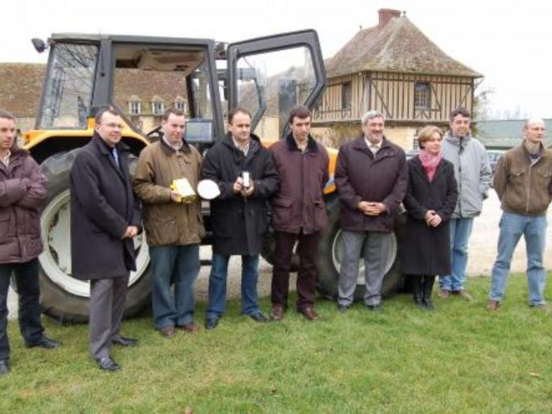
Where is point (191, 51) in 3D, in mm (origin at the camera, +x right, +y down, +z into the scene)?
(-762, -1396, 5272)

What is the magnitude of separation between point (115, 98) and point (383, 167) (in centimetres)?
243

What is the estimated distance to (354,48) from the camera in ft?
96.4

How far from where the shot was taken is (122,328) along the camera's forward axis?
15.7 ft

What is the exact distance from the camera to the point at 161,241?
4.46 metres

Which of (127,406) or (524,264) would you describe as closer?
(127,406)

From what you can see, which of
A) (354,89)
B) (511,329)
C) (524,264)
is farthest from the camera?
(354,89)

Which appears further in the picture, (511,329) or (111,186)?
(511,329)

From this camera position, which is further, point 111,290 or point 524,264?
point 524,264

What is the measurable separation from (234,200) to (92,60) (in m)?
1.77

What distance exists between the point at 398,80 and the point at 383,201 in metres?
22.7

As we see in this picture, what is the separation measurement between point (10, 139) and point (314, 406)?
8.45 ft

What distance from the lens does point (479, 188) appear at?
5802 mm

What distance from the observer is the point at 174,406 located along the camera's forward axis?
345cm

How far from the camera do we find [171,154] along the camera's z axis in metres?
4.50

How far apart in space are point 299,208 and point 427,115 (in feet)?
78.4

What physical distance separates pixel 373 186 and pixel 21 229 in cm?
281

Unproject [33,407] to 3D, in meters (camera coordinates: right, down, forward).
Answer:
(-1.41, 1.17, 3.41)

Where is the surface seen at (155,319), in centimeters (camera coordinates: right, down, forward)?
(-97, 90, 470)

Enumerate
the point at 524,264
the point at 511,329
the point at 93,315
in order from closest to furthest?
the point at 93,315 → the point at 511,329 → the point at 524,264

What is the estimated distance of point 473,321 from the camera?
5048mm

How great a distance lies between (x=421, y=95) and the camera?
89.8 ft

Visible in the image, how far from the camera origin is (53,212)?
4.81 meters
